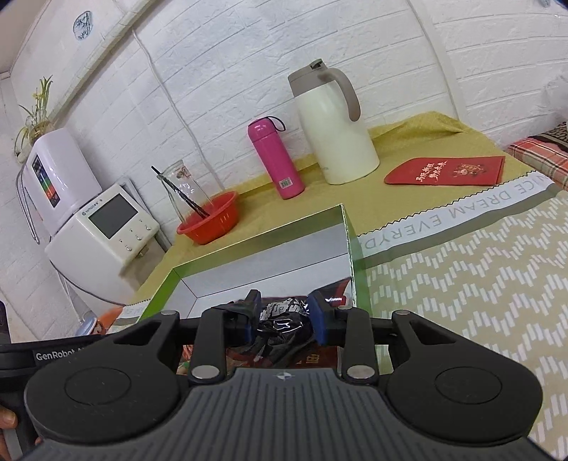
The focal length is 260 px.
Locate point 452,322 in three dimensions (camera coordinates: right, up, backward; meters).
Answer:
(0.136, -0.074, -0.176)

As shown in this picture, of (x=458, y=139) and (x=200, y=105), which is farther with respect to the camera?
(x=200, y=105)

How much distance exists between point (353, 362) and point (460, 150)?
1.648 ft

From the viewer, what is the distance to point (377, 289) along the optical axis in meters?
0.25

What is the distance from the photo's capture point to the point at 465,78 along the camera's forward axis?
454 mm

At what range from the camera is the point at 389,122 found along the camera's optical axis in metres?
0.56

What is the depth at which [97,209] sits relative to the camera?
639 millimetres

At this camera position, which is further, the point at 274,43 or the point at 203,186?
the point at 203,186

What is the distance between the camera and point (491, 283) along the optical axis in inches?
7.03

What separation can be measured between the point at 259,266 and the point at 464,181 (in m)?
0.32

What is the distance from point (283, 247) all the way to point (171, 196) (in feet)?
1.30

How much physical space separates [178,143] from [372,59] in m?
0.55

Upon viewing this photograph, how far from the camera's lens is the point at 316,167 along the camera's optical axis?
0.64 m

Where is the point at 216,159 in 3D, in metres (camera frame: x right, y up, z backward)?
(-0.186, 0.194, -0.686)

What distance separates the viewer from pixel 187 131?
0.65 metres

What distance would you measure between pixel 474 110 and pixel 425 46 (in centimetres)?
20.0

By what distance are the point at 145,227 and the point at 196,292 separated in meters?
0.47

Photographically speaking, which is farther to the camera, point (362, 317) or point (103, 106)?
point (103, 106)

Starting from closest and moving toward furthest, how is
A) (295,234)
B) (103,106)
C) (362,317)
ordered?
1. (362,317)
2. (295,234)
3. (103,106)

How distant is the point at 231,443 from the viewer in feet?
0.12

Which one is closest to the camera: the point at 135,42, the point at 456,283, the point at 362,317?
the point at 362,317

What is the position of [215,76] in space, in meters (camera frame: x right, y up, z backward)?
(-0.176, 0.388, -0.567)

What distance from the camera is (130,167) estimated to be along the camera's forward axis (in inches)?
29.01
